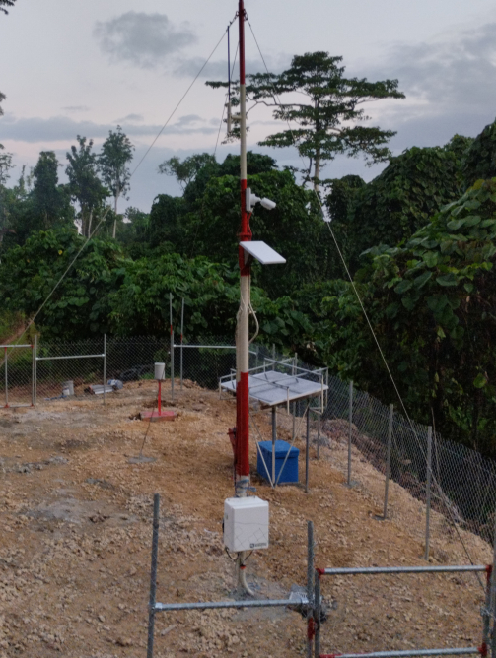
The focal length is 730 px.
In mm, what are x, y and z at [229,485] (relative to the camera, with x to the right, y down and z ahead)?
(-326, 2601, 12471)

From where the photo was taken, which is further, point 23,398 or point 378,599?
point 23,398

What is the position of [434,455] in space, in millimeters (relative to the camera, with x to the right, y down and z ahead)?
(2964, 2007, 12130)

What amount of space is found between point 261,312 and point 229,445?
27.5 ft

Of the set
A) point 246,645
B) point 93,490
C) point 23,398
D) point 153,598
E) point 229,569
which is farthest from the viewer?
point 23,398

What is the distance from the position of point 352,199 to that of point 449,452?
73.2ft

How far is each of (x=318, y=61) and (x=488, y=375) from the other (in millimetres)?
30861

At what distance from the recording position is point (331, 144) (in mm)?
40284

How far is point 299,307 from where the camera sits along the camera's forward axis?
93.9 feet

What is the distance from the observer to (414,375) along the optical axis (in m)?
14.8

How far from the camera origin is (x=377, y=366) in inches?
623

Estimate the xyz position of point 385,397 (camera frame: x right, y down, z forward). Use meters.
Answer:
(2.95, 1.46, 16.25)

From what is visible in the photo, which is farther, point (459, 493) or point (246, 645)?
point (459, 493)

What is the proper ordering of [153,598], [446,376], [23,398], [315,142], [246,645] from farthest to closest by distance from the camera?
1. [315,142]
2. [23,398]
3. [446,376]
4. [246,645]
5. [153,598]

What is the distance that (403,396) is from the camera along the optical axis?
15724mm

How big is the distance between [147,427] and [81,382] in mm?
6856

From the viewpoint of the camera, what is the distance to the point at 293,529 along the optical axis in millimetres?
10632

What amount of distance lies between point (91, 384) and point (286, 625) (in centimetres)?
1405

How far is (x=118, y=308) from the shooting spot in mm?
22830

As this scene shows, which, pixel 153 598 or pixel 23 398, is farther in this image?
pixel 23 398

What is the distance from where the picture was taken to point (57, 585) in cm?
855

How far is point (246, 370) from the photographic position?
8587 mm

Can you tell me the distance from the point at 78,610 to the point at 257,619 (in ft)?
6.36
